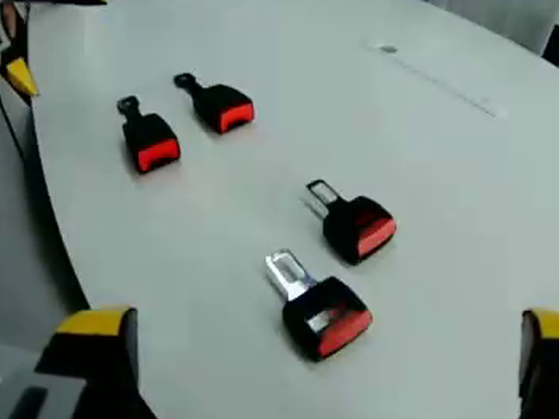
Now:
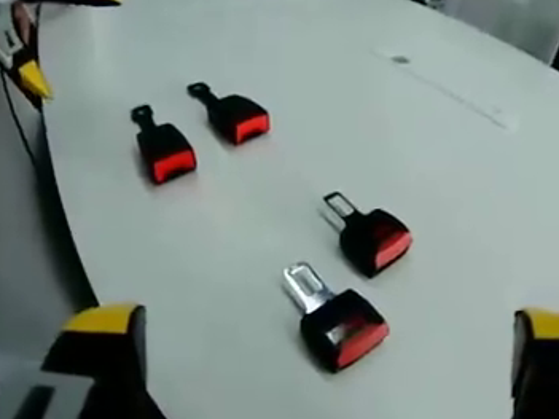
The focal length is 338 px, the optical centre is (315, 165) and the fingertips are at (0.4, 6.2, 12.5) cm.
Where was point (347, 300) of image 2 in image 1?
[330, 287]
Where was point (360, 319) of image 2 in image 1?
[342, 307]
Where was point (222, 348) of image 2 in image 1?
[205, 337]
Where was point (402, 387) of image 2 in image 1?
[387, 377]
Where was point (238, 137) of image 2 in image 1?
[222, 127]
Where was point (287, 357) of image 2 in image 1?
[270, 347]
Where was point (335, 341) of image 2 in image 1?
[317, 329]
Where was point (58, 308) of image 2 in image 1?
[45, 300]
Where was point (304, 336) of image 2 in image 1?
[287, 325]
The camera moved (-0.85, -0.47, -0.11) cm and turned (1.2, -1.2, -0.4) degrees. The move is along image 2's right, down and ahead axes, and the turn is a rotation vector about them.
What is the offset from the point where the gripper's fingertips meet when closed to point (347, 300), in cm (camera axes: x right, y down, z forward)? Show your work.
Match in image 1: (330, 287)
Lens distortion: too large to triangulate
Depth ≈ 21.8 cm
Right of the camera ≈ 2.2 cm
Down from the camera ≈ 9.3 cm
From the fingertips = (right, down, depth) - fingertips = (2.2, 9.3, 21.8) - (0.4, 6.2, 12.5) = (1.8, 3.1, 9.3) cm
Between the fingers? no
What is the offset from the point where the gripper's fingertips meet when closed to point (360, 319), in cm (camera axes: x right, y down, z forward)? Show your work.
Match in image 1: (342, 307)
Lens distortion: too large to triangulate
Depth ≈ 20.8 cm
Right of the camera ≈ 3.0 cm
Down from the camera ≈ 10.3 cm
From the fingertips = (right, down, depth) - fingertips = (3.0, 10.3, 20.8) - (0.4, 6.2, 12.5) = (2.6, 4.1, 8.3) cm
Between the fingers? no
